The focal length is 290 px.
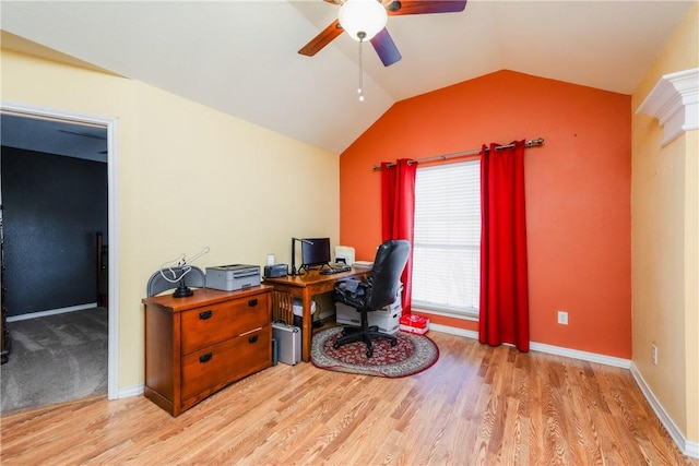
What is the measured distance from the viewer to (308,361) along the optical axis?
2.59 meters

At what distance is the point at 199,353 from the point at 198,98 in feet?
6.61

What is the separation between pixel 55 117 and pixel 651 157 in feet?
13.1

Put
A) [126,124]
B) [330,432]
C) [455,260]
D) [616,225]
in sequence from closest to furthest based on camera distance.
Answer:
[330,432], [126,124], [616,225], [455,260]

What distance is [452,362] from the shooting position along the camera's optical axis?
2596 millimetres

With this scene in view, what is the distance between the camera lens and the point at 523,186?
2834mm

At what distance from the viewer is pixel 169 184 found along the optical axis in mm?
2311

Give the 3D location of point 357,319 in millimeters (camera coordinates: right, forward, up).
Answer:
(97, 3469, -1022)

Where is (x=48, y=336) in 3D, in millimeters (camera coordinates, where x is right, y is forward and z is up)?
(-3241, 3152, -1117)

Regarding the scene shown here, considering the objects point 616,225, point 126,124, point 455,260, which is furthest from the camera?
point 455,260

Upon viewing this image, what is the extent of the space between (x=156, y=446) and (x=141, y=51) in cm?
242

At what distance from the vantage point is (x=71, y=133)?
11.2 feet

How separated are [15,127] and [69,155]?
3.69 feet

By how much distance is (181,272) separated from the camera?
2334mm

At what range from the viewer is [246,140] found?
2.89 m

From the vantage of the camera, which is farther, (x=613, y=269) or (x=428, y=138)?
(x=428, y=138)

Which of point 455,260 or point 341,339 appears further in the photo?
point 455,260

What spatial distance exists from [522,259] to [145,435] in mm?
3175

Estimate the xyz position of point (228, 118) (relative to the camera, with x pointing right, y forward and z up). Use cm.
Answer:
(-113, 274, 107)

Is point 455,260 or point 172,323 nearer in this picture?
point 172,323

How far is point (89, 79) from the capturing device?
195 centimetres

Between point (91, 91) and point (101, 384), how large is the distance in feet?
6.92

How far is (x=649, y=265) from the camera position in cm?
208
